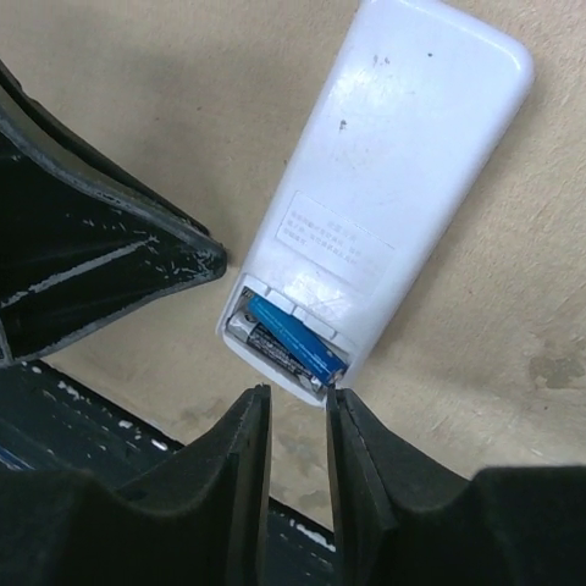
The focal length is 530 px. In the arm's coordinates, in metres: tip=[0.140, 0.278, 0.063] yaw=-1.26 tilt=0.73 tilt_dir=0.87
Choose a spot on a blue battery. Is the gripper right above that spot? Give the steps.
Blue battery: pixel (299, 343)
Going straight down, the gripper lands at: (342, 360)
Gap right in the image ≈ -0.016 m
Gap up in the image ≈ 0.004 m
Image right, in the arm's axes = (cos(yaw), sin(yaw)) = (cos(-1.26), sin(-1.26)) = (0.306, -0.952)
Image up, in the arm's axes = (-sin(yaw), cos(yaw)) = (0.952, 0.306)
Move = gap right × image right + gap up × image up = -0.016 × (0.306, -0.952) + 0.004 × (0.952, 0.306) = (-0.001, 0.016) m
Target = tip + move = (0.140, 0.278) + (-0.001, 0.016) = (0.139, 0.294) m
Distance to move = √((-0.001)² + 0.016²) = 0.016 m
Lined up (within 0.02 m)? 0.016 < 0.02, so yes
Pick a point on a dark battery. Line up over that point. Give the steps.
Dark battery: pixel (259, 341)
Going straight down, the gripper lands at: (342, 360)
Gap right in the image ≈ -0.034 m
Gap up in the image ≈ 0.001 m
Image right, in the arm's axes = (cos(yaw), sin(yaw)) = (cos(-1.26), sin(-1.26)) = (0.306, -0.952)
Image up, in the arm's axes = (-sin(yaw), cos(yaw)) = (0.952, 0.306)
Move = gap right × image right + gap up × image up = -0.034 × (0.306, -0.952) + 0.001 × (0.952, 0.306) = (-0.009, 0.033) m
Target = tip + move = (0.140, 0.278) + (-0.009, 0.033) = (0.131, 0.311) m
Distance to move = √((-0.009)² + 0.033²) = 0.034 m
Lined up already (within 0.02 m)? 0.034 ≥ 0.02, so no
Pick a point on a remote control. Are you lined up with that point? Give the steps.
Remote control: pixel (390, 171)
Going straight down, the gripper lands at: (342, 360)
Gap right in the image ≈ 0.014 m
Gap up in the image ≈ 0.061 m
Image right, in the arm's axes = (cos(yaw), sin(yaw)) = (cos(-1.26), sin(-1.26)) = (0.306, -0.952)
Image up, in the arm's axes = (-sin(yaw), cos(yaw)) = (0.952, 0.306)
Move = gap right × image right + gap up × image up = 0.014 × (0.306, -0.952) + 0.061 × (0.952, 0.306) = (0.062, 0.005) m
Target = tip + move = (0.140, 0.278) + (0.062, 0.005) = (0.202, 0.283) m
Distance to move = √(0.062² + 0.005²) = 0.062 m
Lined up (within 0.02 m)? 0.062 ≥ 0.02, so no
